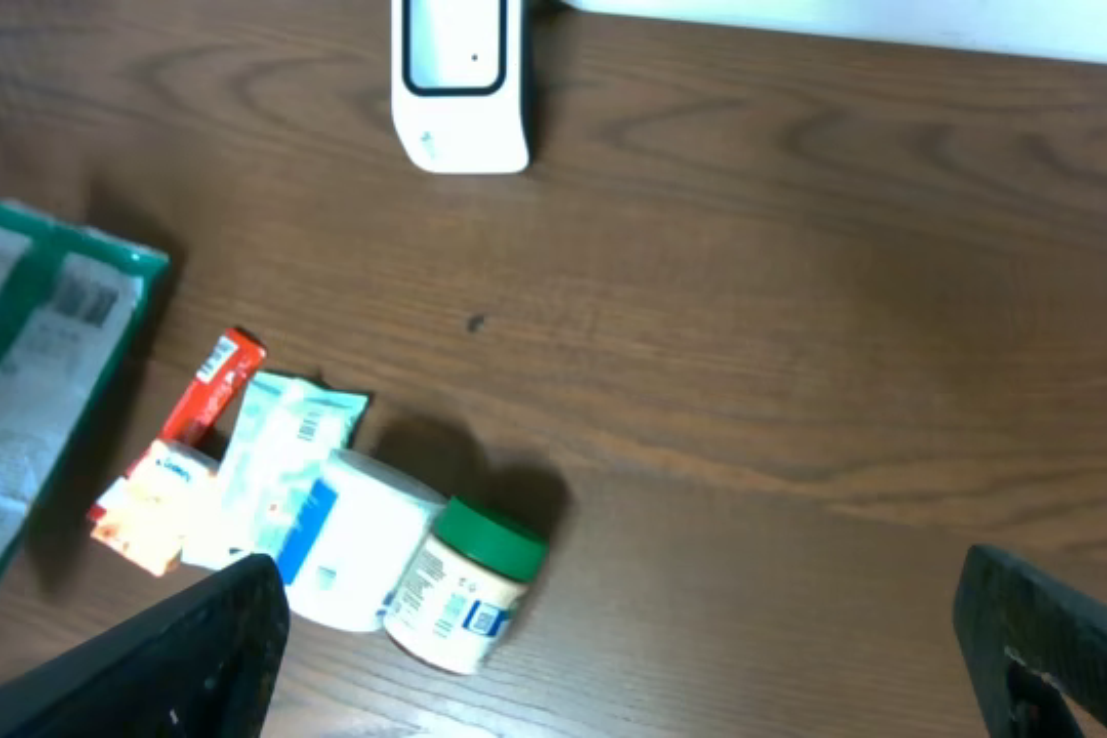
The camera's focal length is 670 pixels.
**Question:** In a Ken Burns effect going from the green cap at (488,540) to the green packet at (56,279), does the view drift left or right?
**Answer:** left

**Question:** Two claims: the green cap at (488,540) is to the left of the green packet at (56,279), or the green cap at (488,540) is to the right of the green packet at (56,279), from the camera's view. Which direction appears in the true claim: left or right?
**Answer:** right

